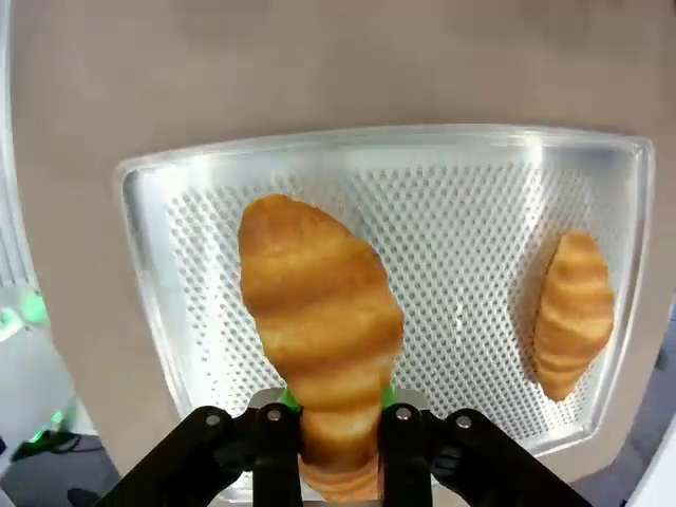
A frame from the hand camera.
the surface at (x=139, y=429) depth estimate: 294 millimetres
sensor-to-surface at (x=402, y=281) distance: 262 millimetres
straight-line distance the surface at (x=529, y=32) to the surface at (x=436, y=225): 158 millimetres
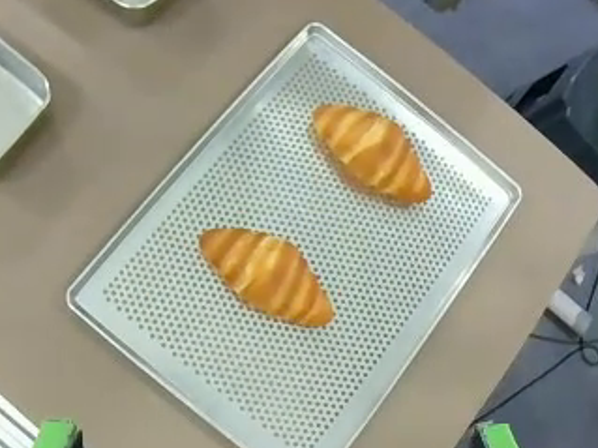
the surface at (x=102, y=111) depth estimate: 681 millimetres
sensor-to-surface at (x=77, y=321) distance: 629 millimetres
straight-line distance the surface at (x=102, y=111) to the surface at (x=77, y=321): 218 millimetres
